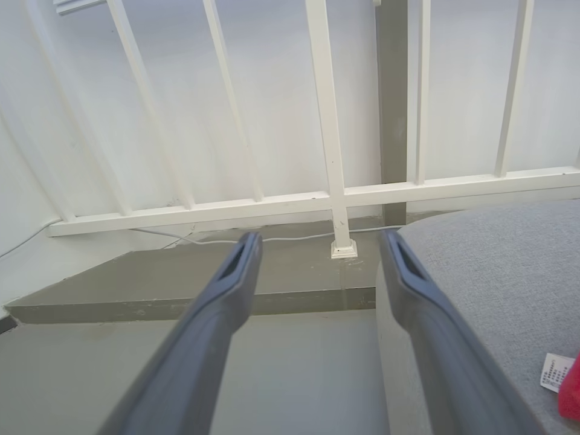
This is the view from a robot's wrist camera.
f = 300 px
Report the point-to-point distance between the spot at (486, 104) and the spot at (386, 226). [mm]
443

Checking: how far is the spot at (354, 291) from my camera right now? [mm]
694

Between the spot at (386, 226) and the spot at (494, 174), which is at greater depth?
spot at (386, 226)

